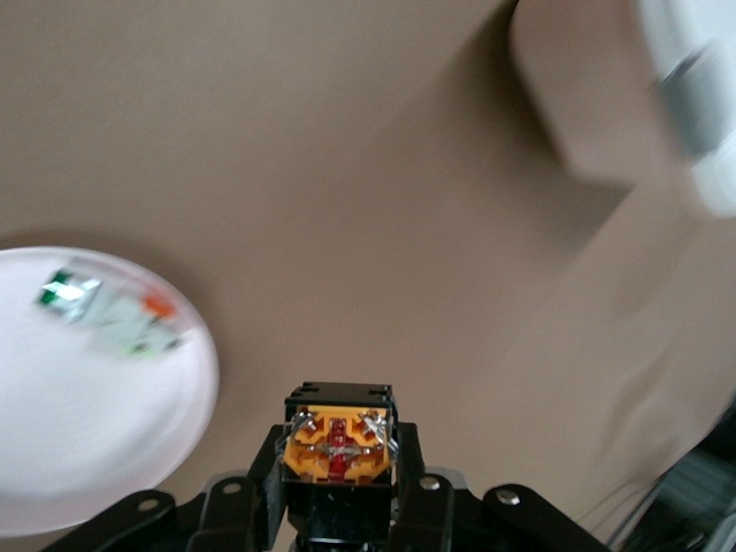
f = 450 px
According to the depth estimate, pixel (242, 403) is 13.7 in from the camera.
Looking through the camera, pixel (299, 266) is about 13.6 in away.
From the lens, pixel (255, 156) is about 12.4 in away.
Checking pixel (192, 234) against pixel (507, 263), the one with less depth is pixel (192, 234).
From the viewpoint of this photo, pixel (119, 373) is 11.9 in away.
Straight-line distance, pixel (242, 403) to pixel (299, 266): 4.6 in.
